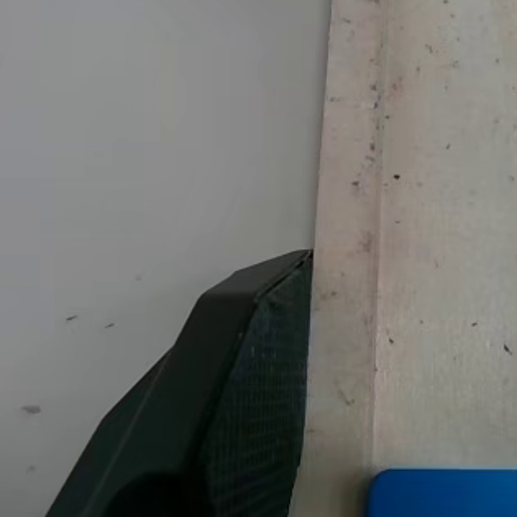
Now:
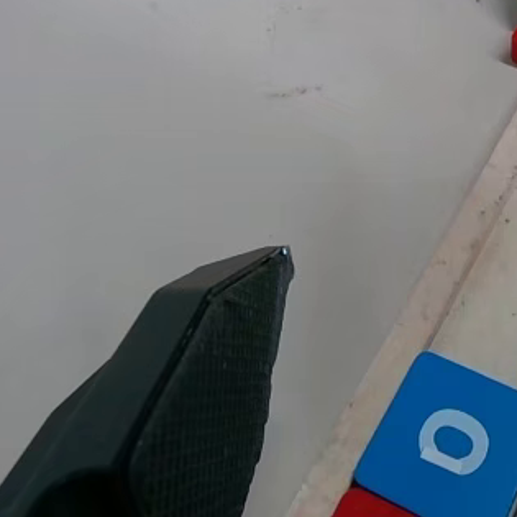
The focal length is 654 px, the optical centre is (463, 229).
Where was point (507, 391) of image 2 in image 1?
moved
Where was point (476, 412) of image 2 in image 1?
moved
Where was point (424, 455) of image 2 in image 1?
out of view
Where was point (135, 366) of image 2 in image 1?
on the gripper
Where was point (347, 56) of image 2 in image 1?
out of view
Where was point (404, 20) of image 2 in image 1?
out of view
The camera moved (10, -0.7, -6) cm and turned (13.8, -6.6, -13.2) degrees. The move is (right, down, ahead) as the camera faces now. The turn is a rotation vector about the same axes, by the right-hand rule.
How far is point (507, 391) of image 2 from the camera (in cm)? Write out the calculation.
In image 1: it moved, so can't triangulate
Depth by eye ~ 13.6 cm
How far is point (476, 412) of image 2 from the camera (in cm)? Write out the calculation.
In image 1: it moved, so can't triangulate
Depth by eye ~ 13.3 cm
